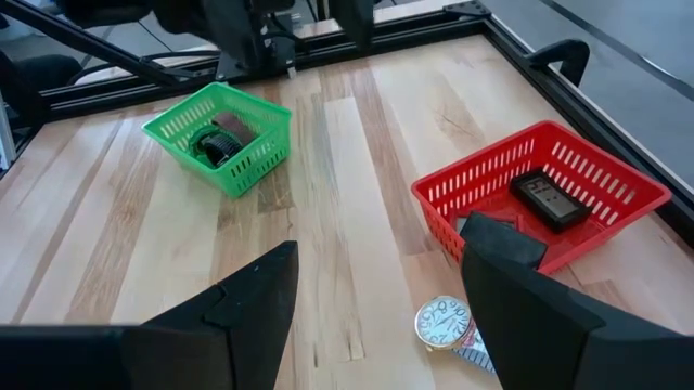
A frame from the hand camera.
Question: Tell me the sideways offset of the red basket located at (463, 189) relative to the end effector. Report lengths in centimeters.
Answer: Right: 9.5 centimeters.

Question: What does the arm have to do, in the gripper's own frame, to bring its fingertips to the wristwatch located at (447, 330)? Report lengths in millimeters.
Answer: Right: 58 millimeters; down: 116 millimeters; forward: 97 millimeters.

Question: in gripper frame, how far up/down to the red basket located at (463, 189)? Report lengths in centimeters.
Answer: Down: 5.1 centimeters.

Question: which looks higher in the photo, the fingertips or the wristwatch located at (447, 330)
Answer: The fingertips.

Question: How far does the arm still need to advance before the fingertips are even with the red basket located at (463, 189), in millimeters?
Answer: Roughly 207 millimeters.

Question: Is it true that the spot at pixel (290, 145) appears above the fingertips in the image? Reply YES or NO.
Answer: YES.

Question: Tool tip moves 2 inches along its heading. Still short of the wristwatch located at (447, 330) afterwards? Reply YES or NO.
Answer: YES.

